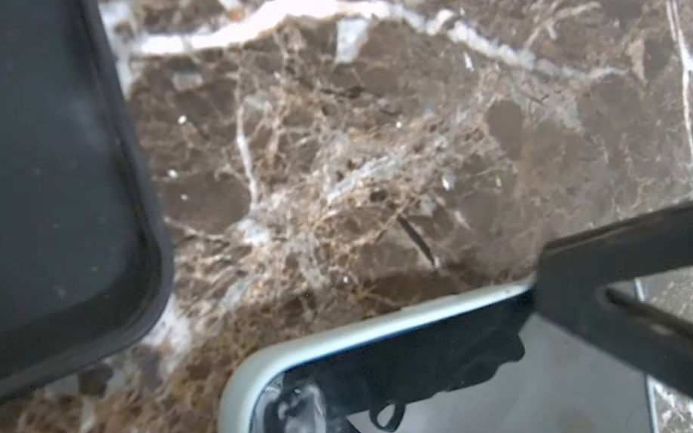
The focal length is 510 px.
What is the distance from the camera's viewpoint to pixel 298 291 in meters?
0.109

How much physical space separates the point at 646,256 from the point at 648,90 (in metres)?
0.116

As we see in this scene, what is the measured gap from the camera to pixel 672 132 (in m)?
0.224

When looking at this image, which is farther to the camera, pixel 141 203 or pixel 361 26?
pixel 361 26

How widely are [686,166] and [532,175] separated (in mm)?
102

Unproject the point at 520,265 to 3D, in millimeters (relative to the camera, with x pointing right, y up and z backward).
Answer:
(50, -14, -158)

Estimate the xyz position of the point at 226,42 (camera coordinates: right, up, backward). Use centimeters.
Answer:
(-2.5, 3.3, -10.3)

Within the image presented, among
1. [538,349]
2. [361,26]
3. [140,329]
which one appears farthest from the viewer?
[538,349]

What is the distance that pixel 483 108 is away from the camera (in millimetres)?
153

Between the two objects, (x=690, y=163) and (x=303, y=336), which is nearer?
(x=303, y=336)

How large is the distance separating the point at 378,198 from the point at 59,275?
74mm

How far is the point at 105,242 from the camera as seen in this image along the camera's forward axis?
0.084 meters

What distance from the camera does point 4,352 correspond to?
0.236 ft

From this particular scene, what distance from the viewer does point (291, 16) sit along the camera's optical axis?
114mm

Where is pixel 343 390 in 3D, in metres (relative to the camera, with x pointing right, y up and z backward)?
(-0.001, -0.034, -0.104)

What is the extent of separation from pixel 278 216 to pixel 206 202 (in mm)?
17

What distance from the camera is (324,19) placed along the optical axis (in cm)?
11.9

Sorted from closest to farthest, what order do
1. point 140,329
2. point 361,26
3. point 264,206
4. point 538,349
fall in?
point 140,329 < point 264,206 < point 361,26 < point 538,349

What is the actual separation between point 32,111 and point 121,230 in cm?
2.3

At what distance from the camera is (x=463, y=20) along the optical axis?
0.492 ft

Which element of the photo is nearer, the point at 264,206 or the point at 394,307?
the point at 264,206

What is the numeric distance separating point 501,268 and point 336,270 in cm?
5.9

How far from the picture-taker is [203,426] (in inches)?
3.68
